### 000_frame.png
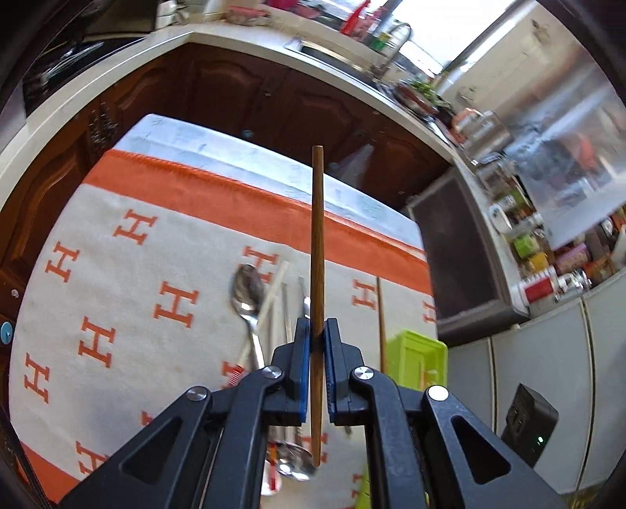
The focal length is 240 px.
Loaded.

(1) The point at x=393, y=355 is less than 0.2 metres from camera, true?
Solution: nope
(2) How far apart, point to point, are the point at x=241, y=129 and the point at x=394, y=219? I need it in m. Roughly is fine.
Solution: 0.61 metres
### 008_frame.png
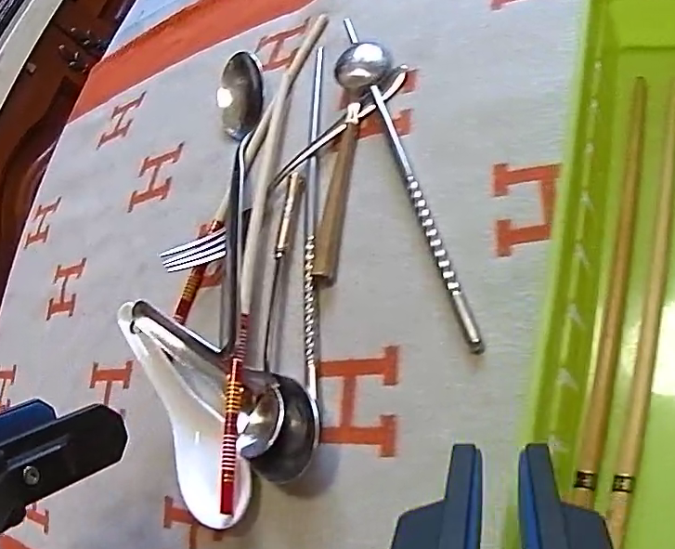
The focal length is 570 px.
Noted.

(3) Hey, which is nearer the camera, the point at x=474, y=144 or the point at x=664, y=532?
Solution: the point at x=664, y=532
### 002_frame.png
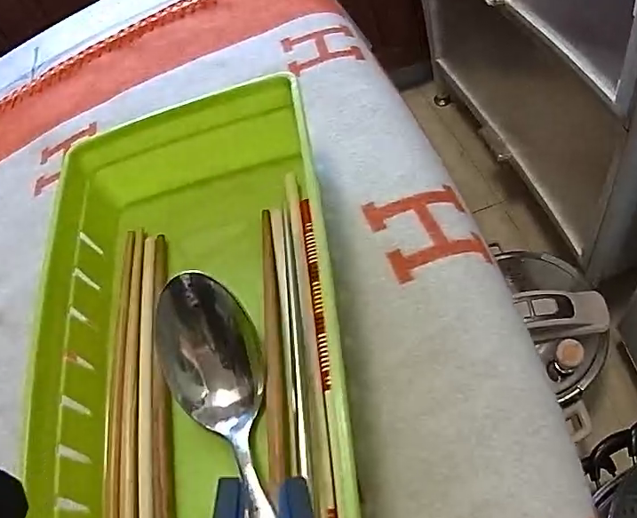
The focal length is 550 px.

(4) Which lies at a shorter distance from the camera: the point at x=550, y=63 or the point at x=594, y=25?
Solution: the point at x=594, y=25
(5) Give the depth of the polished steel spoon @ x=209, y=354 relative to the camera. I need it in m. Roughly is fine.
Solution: 0.19 metres
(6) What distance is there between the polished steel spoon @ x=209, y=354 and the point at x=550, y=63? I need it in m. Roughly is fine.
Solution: 0.65 metres
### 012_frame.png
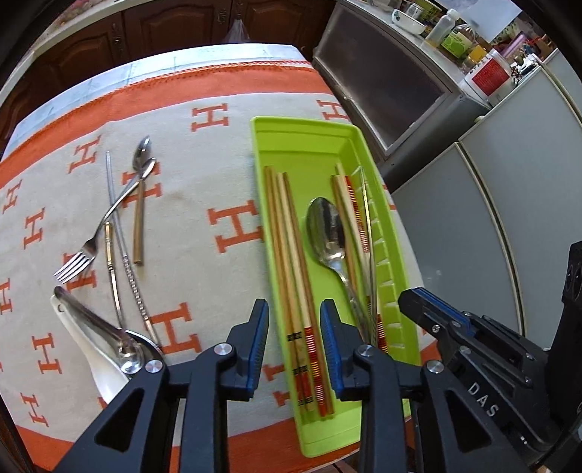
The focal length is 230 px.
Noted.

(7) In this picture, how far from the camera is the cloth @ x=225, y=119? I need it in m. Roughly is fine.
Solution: 0.24 metres
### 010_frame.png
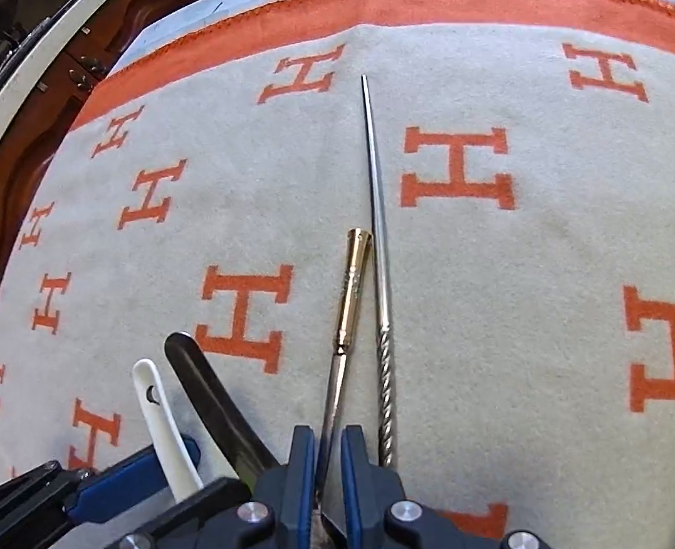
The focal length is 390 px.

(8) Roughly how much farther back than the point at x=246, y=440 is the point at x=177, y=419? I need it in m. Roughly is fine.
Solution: 0.03 metres
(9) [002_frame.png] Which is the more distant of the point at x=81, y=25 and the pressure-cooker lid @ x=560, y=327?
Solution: the pressure-cooker lid @ x=560, y=327
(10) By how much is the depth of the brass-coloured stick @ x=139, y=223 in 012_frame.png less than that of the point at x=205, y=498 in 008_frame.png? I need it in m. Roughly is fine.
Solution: 0.05 metres
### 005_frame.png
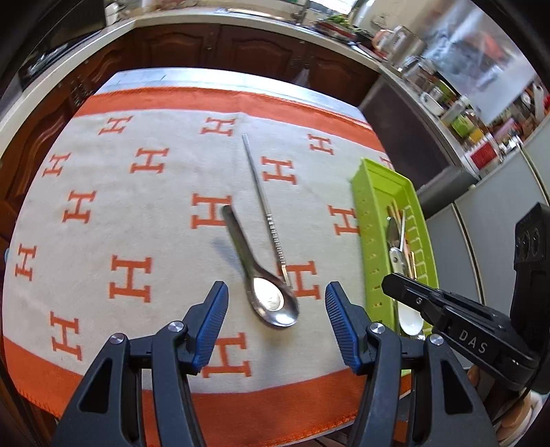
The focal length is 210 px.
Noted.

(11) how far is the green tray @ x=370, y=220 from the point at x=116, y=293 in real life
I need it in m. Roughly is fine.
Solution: 0.30 metres
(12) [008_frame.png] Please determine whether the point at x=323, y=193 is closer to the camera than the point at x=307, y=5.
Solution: yep
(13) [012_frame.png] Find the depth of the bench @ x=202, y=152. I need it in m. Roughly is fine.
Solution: 0.22 metres
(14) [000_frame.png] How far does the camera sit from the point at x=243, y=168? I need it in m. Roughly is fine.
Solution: 0.36 metres
